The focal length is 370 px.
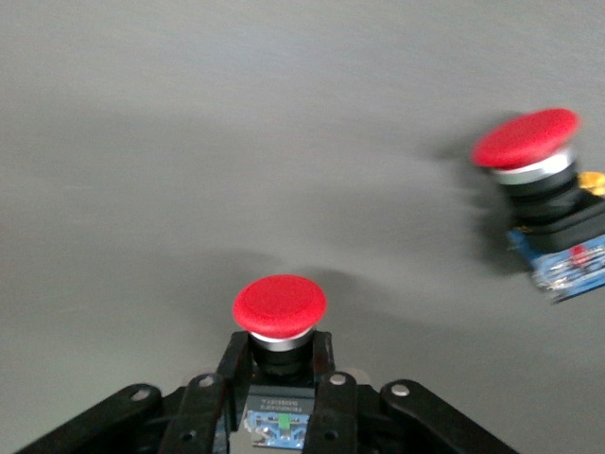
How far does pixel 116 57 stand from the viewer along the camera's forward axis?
18.1 cm

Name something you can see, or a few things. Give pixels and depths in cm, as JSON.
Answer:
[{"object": "loose red button", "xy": [539, 203], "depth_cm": 14.8}]

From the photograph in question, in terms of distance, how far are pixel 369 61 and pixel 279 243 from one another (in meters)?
0.10

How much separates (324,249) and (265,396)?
8.1 centimetres

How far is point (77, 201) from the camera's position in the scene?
21.3 centimetres

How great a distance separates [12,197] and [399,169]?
0.740 feet

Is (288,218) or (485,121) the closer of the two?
(485,121)

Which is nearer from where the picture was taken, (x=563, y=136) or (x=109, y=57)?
(x=563, y=136)

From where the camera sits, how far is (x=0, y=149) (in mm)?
208

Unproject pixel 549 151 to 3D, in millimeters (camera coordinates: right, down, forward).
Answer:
(93, -30, 139)

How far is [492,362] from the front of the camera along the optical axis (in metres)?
0.21

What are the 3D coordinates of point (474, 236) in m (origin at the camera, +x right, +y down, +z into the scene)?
(0.086, 0.003, 0.186)

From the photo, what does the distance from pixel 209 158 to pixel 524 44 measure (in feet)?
0.50

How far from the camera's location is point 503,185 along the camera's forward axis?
15.3 cm

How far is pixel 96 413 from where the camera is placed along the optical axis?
102 mm

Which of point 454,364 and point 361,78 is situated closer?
point 361,78

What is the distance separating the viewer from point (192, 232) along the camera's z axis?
0.21 m

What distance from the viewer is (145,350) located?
0.25 meters
